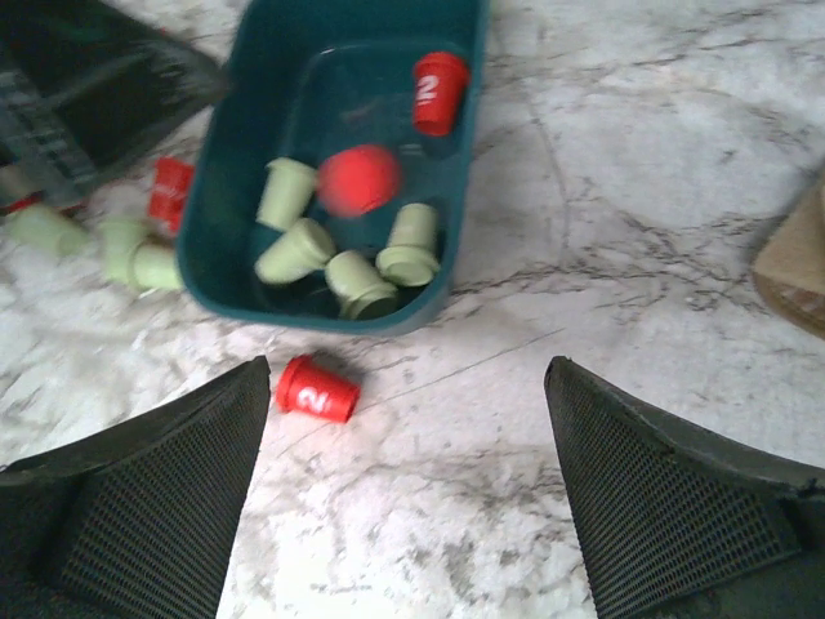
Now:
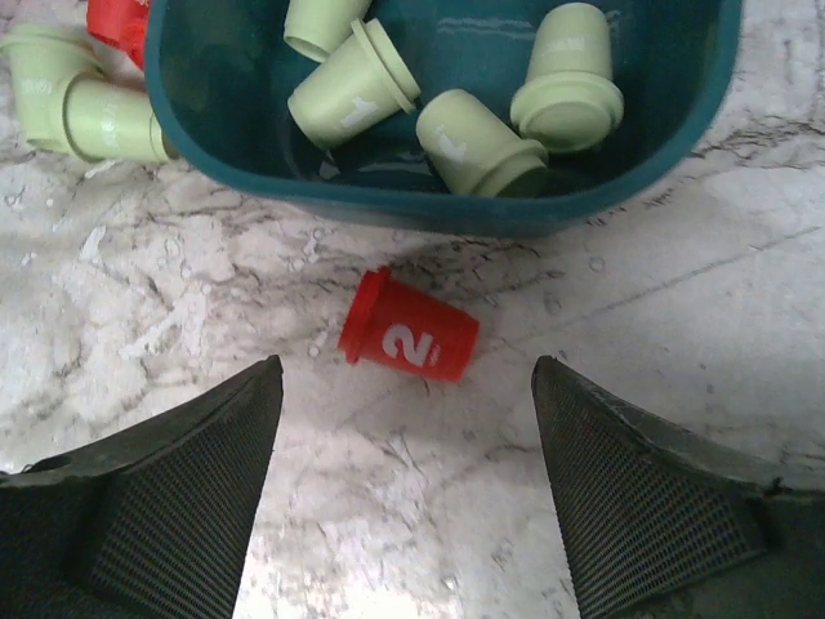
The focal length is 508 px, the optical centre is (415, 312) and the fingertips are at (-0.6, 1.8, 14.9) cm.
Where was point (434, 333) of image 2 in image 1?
[328, 392]
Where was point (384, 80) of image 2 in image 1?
[306, 254]
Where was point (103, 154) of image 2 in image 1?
[150, 285]
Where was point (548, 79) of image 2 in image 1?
[389, 250]
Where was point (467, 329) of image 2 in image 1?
[350, 390]
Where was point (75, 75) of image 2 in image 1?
[139, 243]
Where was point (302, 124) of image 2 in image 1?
[261, 277]
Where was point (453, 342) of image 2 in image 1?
[339, 398]
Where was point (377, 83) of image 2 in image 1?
[302, 256]
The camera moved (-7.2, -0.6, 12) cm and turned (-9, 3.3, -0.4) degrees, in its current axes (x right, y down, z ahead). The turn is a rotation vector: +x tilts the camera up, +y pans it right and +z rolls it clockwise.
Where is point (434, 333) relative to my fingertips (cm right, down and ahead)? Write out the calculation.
In image 1: (328, 392)
Lens distortion: small
With the camera's turn undone = (328, 392) rotated by (9, -3.3, 0.4) degrees = (298, 311)
Shift in x = 298 - 434 = -136 px
Pixels from centre = 298 - 415 = -117 px
Depth = (focal length · move right - pixels from centre · move ahead) / shift = (508 · (-7.2) - (-117) · 12) / (-136) = (-3657.6 - (-1404)) / (-136) = -2253.6 / (-136) = 16.6 cm
Right of the camera = (x - centre x) · depth / focal length = (434 - 415) · 16.6 / 508 = 0.6 cm
Down from the camera = (y - centre y) · depth / focal length = (333 - 312) · 16.6 / 508 = 0.7 cm
Offset = (right, down, depth) - fingertips = (0.6, 0.7, 16.6) - (-0.6, 1.8, 14.9) = (1.2, -1.1, 1.7) cm
Is that point where the fingertips would close? no
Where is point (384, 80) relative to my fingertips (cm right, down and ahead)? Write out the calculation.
In image 1: (306, 254)
Lens distortion: small
With the camera's turn undone = (306, 254) rotated by (9, -3.3, 0.4) degrees = (272, 169)
Shift in x = 272 - 384 = -112 px
Pixels from centre = 272 - 415 = -143 px
Depth = (focal length · move right - pixels from centre · move ahead) / shift = (508 · (-7.2) - (-143) · 12) / (-112) = (-3657.6 - (-1716)) / (-112) = -1941.6 / (-112) = 17.3 cm
Right of the camera = (x - centre x) · depth / focal length = (384 - 415) · 17.3 / 508 = -1.1 cm
Down from the camera = (y - centre y) · depth / focal length = (80 - 312) · 17.3 / 508 = -7.9 cm
Offset = (right, down, depth) - fingertips = (-1.1, -7.9, 17.3) - (-0.6, 1.8, 14.9) = (-0.5, -9.7, 2.4) cm
Is that point where the fingertips would close? no
